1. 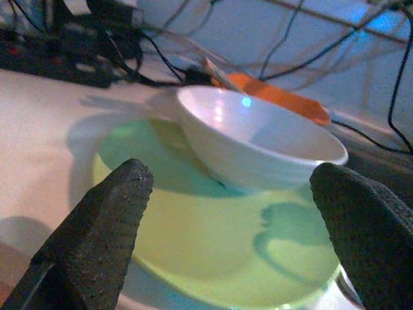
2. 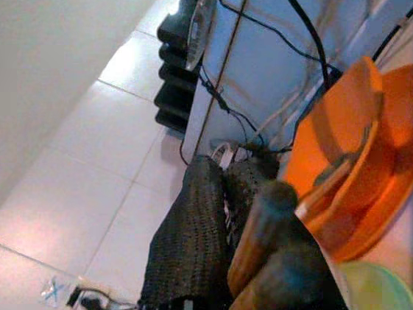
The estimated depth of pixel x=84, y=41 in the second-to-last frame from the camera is 0.36 m.
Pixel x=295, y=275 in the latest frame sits 0.06 m from the camera.
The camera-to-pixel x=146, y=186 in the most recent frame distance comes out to 0.84 m.
